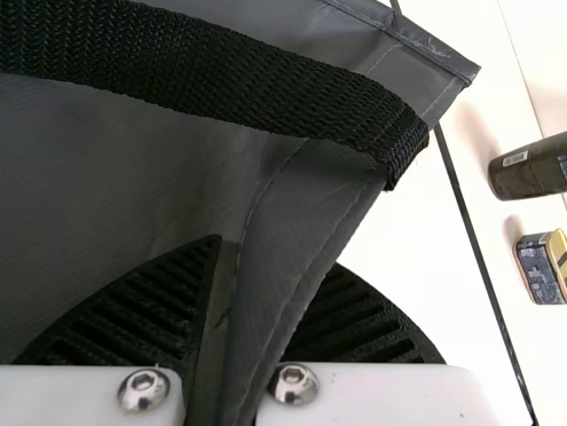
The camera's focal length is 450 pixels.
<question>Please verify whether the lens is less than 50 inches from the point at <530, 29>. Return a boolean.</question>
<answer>true</answer>
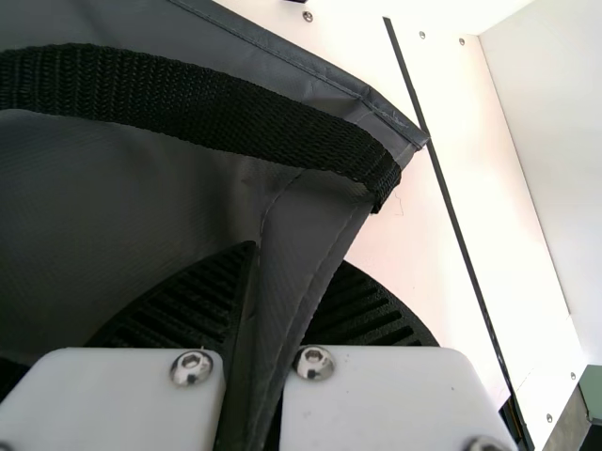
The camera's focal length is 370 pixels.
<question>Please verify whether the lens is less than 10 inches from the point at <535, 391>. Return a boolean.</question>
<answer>false</answer>
